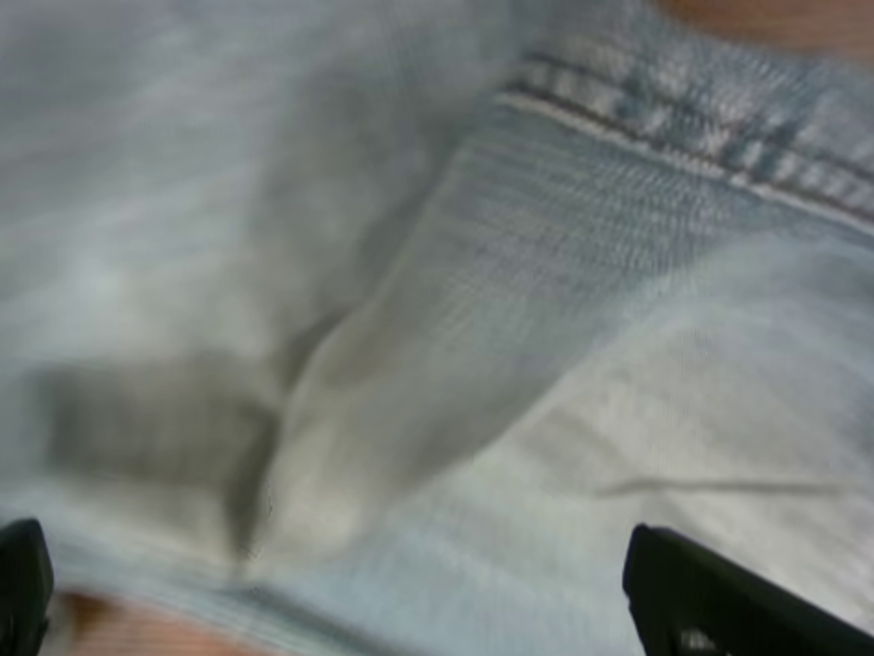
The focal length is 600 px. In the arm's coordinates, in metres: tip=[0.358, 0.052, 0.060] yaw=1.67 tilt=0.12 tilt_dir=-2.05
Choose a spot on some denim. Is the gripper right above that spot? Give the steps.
Denim: at (349, 297)
Spot straight below the gripper: (377, 363)
Gap right in the picture ≈ -0.008 m
Gap up in the picture ≈ 0.019 m
Picture right, in the arm's axes = (cos(yaw), sin(yaw)) = (cos(1.67), sin(1.67)) = (-0.099, 0.995)
Picture up, in the arm's axes = (-sin(yaw), cos(yaw)) = (-0.995, -0.099)
Move = gap right × picture right + gap up × picture up = -0.008 × (-0.099, 0.995) + 0.019 × (-0.995, -0.099) = (-0.018, -0.010) m
Goal = tip + move = (0.358, 0.052) + (-0.018, -0.010) = (0.340, 0.042) m
Length of the move = √((-0.018)² + (-0.010)²) = 0.021 m
Lined up (within 0.02 m)? 0.021 ≥ 0.02, so no
